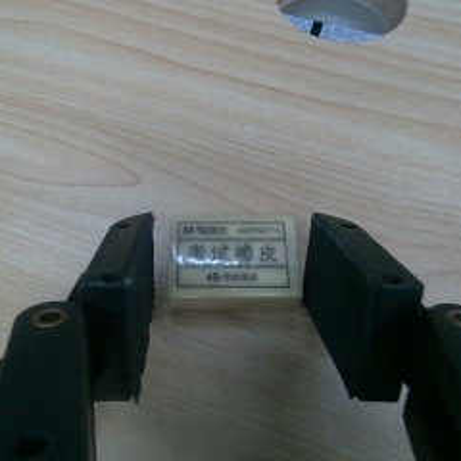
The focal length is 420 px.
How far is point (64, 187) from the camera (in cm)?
12.8
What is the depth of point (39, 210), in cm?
12.4
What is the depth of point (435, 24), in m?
0.154
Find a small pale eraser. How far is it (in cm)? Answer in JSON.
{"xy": [233, 252], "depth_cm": 10.3}
